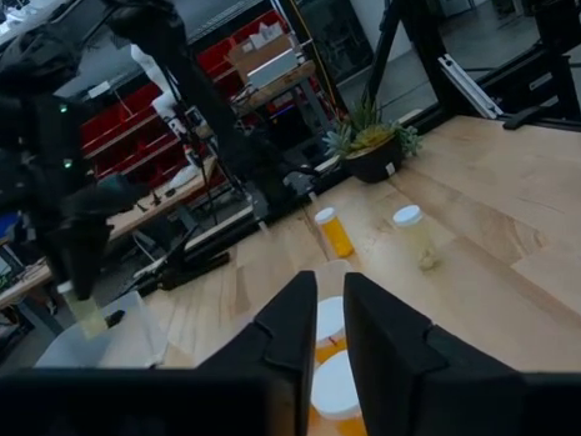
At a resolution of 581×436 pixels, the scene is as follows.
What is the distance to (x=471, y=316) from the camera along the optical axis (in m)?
0.317

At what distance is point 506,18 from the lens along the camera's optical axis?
13.248ft

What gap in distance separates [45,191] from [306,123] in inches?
121.78

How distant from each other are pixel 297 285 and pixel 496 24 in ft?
16.016

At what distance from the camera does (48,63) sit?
1.353 feet

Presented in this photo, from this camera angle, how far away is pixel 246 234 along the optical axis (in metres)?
0.767

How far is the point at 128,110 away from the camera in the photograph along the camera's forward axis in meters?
3.663

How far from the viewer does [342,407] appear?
0.213m

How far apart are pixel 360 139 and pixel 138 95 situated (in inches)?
137.63

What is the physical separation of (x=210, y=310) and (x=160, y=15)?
44.6cm

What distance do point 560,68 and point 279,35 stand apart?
210.4cm

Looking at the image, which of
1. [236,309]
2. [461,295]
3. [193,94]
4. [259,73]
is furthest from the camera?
[259,73]

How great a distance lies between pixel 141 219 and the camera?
2200mm

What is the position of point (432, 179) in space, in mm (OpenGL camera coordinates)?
(200, 54, -564)

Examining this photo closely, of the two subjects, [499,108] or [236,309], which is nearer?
[236,309]

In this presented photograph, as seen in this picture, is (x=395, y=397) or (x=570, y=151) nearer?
(x=395, y=397)

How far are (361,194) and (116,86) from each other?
141.84 inches

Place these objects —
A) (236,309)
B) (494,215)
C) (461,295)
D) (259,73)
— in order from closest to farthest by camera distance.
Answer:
1. (461,295)
2. (494,215)
3. (236,309)
4. (259,73)

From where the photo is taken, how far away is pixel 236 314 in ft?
1.715

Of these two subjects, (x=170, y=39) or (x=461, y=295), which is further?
(x=170, y=39)

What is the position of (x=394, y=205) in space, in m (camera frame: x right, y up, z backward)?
(0.143, 0.017, -0.553)

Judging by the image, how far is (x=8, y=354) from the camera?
11.880 ft

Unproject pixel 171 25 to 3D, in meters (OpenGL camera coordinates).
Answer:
(-0.182, 0.295, -0.627)
